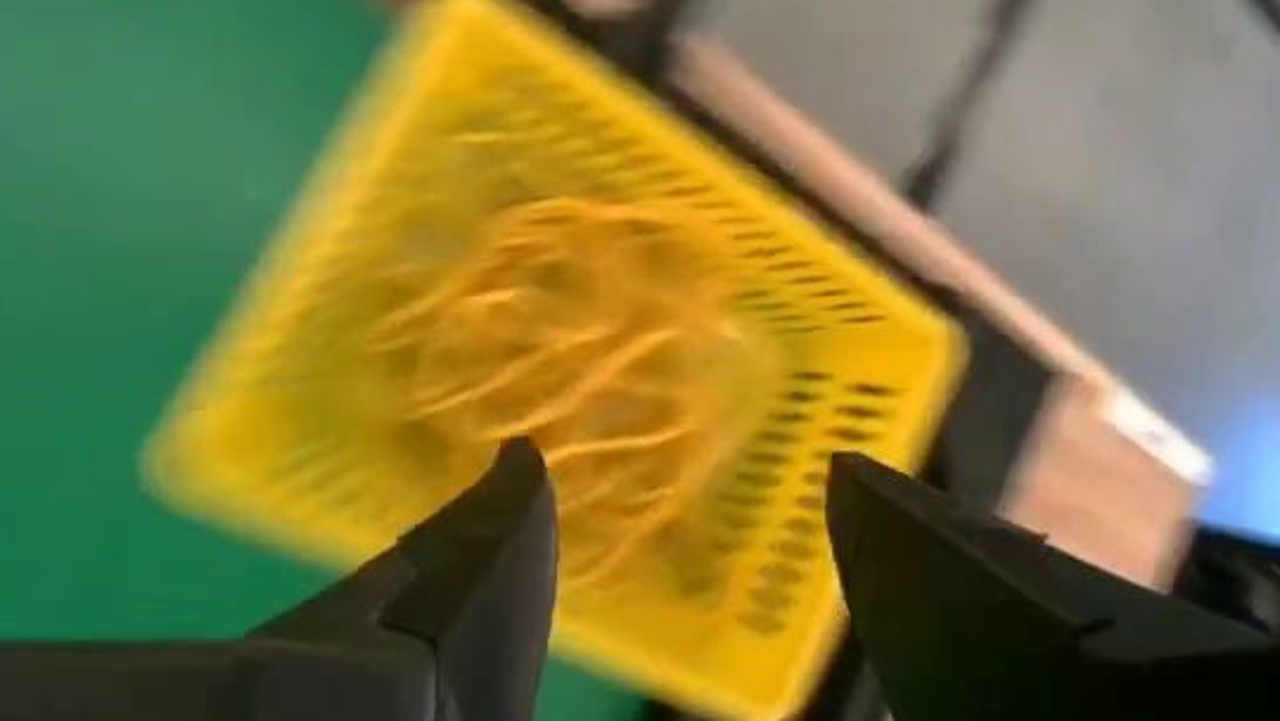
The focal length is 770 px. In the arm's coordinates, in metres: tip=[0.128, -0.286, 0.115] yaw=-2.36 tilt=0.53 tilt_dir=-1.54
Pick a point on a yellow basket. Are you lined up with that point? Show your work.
Yellow basket: pixel (273, 458)
Going straight down, the gripper lands at: (545, 425)
Error right in the image: about -0.061 m
Error up in the image: about -0.005 m
Image right, in the arm's axes = (cos(yaw), sin(yaw)) = (cos(-2.36), sin(-2.36)) = (-0.710, -0.704)
Image up, in the arm's axes = (-sin(yaw), cos(yaw)) = (0.704, -0.710)
Move = error right * image right + error up * image up = -0.061 * (-0.710, -0.704) + (-0.005) * (0.704, -0.710) = (0.040, 0.046) m
New position = tip + move = (0.128, -0.286) + (0.040, 0.046) = (0.168, -0.240) m
Distance to move = sqrt(0.040^2 + 0.046^2) = 0.061 m
Lined up (within 0.02 m)? 0.061 >= 0.02, so no
